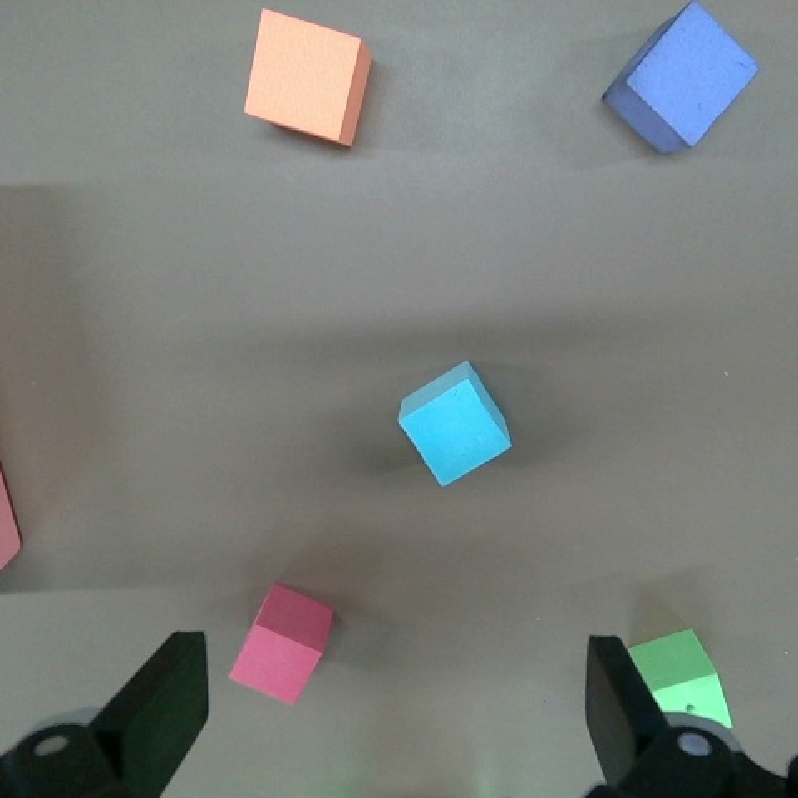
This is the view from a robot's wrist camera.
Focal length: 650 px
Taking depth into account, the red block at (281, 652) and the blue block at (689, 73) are 50.4 cm apart.
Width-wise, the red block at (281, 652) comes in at 5.9 cm.
